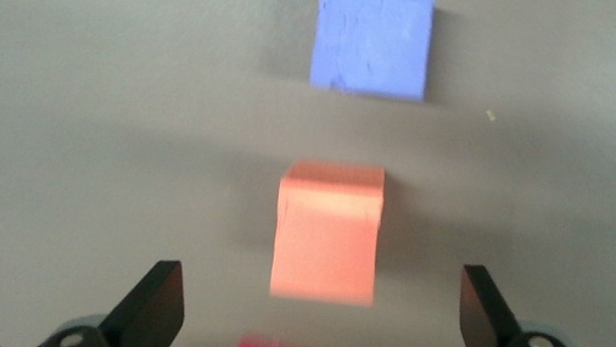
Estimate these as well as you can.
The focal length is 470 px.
**Question:** Forward distance along the approach axis, fingertips to the purple-blue cube at (370, 49)? Use a full sentence.
**Answer:** Projected onto the approach axis, the distance from the fingertips to the purple-blue cube at (370, 49) comes to 9.4 centimetres.

**Question:** From the wrist cam's point of view, where is the purple-blue cube at (370, 49) relative to the gripper's aim, horizontally and vertically? Use a full sentence.
**Answer:** In the wrist camera view, aligning the jaws with the purple-blue cube at (370, 49) takes a move of 2.0 centimetres to the right and 8.8 centimetres up.

**Question:** So how far away from us is the orange block at (330, 203) in this picture? Use a full sentence.
**Answer:** Seen from the camera, the orange block at (330, 203) lies at a depth of 25.6 centimetres.

